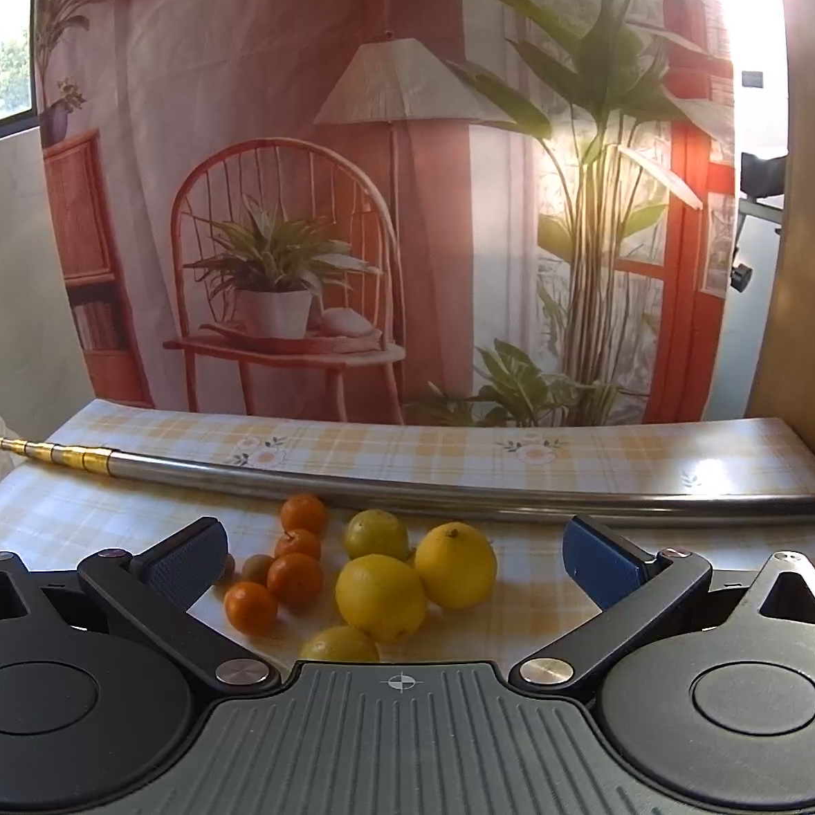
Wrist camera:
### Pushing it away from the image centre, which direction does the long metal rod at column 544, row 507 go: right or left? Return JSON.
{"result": "right"}

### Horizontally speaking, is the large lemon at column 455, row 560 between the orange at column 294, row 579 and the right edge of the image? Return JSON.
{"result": "yes"}

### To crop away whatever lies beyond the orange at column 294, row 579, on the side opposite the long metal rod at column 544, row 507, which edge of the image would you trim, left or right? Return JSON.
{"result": "left"}

